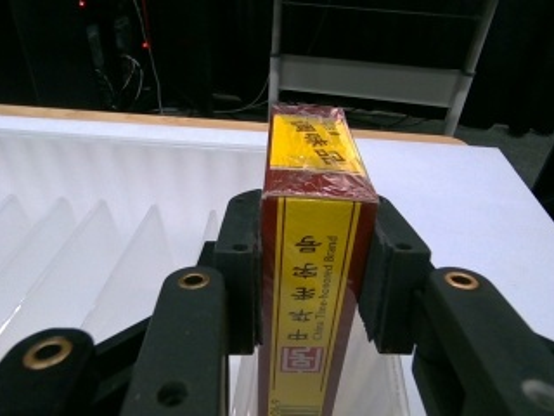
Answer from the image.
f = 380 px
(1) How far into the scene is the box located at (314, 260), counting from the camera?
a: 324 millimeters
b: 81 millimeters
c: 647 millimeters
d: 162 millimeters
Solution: b: 81 millimeters
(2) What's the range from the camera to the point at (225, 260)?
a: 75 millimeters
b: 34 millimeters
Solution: a: 75 millimeters
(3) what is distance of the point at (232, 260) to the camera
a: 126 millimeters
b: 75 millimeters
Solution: b: 75 millimeters
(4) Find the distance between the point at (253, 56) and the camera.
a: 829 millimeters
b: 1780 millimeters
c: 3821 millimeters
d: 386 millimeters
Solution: b: 1780 millimeters
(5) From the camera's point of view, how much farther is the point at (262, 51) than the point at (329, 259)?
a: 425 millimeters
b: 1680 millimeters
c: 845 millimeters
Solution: b: 1680 millimeters
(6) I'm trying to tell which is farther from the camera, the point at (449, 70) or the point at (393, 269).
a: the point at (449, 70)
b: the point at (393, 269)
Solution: a: the point at (449, 70)
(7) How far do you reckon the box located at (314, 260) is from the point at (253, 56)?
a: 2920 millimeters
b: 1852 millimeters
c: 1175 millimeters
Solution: b: 1852 millimeters
